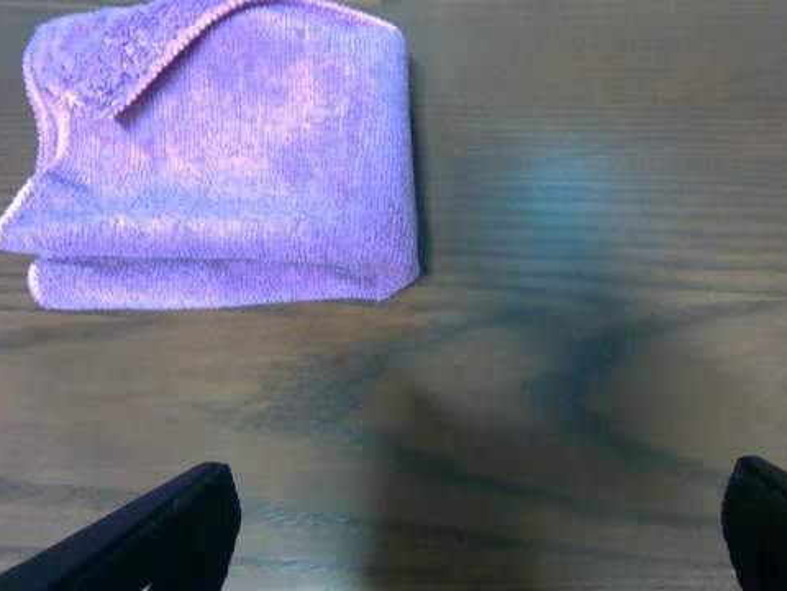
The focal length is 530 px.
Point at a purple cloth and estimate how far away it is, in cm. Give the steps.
Location: (213, 196)
Endpoints: (38, 156), (411, 151)
Apparent size = √((411 - 38)² + (156 - 151)²) = 373 px
Actual size ≈ 14.6 cm
Distance from the camera = focal length × actual size / apparent size = 530 × 14.6 / 373 = 20.7 cm
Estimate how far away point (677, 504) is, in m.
0.184
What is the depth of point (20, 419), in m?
0.197
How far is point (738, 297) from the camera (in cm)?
21.5
